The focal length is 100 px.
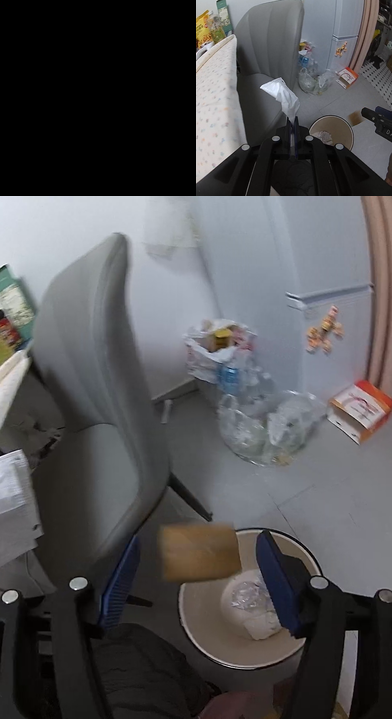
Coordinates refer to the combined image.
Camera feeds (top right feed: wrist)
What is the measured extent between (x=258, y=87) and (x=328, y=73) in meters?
0.64

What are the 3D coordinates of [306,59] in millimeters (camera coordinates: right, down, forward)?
(123, -373, 890)

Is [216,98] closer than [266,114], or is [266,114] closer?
[216,98]

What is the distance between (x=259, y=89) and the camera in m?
0.55

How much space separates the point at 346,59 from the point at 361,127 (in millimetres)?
790

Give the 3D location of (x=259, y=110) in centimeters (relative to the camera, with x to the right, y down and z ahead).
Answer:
(-17.5, 6.8, 47.7)

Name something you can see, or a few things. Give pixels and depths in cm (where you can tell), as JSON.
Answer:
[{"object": "orange box", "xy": [347, 77], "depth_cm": 102.8}, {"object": "trash bin", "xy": [351, 132], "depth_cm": 40.6}, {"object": "white face mask", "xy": [282, 94]}, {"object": "desk", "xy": [212, 112], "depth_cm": 14.0}]

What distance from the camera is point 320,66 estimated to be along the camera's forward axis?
104.2 cm

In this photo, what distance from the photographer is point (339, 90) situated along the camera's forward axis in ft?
3.49

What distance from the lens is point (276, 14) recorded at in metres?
0.32

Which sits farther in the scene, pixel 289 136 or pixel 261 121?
pixel 261 121

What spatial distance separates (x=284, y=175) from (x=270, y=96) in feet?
1.29

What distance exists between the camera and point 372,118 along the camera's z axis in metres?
0.13

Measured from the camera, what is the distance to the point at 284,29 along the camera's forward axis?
320 millimetres

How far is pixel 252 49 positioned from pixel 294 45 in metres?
0.35

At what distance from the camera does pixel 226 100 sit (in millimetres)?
158

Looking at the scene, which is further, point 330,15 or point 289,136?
point 330,15

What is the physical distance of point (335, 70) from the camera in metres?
1.02
